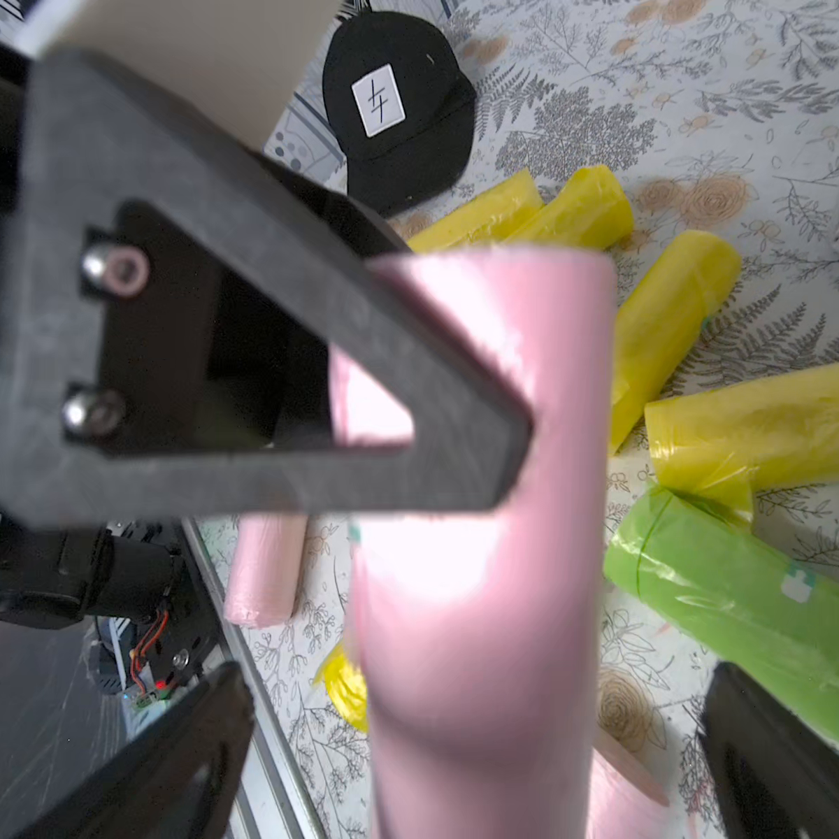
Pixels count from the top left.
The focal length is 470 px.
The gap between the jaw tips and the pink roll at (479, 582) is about 3 cm.
